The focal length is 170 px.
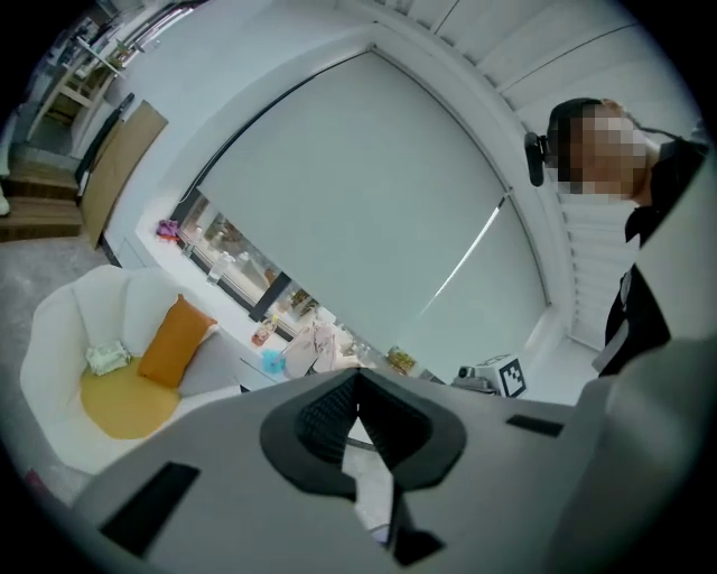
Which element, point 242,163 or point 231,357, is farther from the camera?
point 242,163

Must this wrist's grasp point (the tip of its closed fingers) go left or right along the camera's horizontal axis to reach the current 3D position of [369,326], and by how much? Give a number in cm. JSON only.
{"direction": "right", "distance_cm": 6.4}

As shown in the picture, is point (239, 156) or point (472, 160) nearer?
point (239, 156)

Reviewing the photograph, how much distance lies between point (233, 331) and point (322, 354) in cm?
51.4

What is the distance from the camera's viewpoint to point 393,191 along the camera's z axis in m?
0.978

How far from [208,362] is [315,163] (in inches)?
47.49

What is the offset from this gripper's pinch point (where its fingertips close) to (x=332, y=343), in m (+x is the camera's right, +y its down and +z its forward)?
(-0.165, 0.290, 0.876)

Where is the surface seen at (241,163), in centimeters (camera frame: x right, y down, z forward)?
(-74.7, -79.4, 81.0)

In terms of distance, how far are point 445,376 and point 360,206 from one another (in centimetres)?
152.3

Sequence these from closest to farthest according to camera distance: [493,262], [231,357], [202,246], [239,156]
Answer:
[231,357], [239,156], [202,246], [493,262]

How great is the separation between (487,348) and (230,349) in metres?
2.023

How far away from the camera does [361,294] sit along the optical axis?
104.2 centimetres

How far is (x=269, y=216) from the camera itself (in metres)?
0.895

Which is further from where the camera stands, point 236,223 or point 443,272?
point 443,272

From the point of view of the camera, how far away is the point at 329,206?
938 mm

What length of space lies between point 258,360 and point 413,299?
102.2cm

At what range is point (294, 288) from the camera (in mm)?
1252

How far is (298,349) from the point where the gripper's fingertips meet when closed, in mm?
894

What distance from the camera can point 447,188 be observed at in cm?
103.1

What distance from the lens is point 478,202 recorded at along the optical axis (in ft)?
3.583

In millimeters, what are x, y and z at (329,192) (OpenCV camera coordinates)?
(-168, -565, 924)

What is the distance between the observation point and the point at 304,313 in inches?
50.72

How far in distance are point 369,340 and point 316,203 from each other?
92.5 centimetres

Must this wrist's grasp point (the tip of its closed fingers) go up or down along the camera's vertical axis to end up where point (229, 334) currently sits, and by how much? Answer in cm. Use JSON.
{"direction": "down", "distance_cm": 19.4}

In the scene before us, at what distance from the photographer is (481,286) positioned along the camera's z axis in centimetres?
121.9

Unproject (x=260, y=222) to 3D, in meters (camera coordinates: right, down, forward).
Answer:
(-0.581, -0.384, 0.891)

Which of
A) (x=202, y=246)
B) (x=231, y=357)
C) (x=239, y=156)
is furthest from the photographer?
(x=202, y=246)
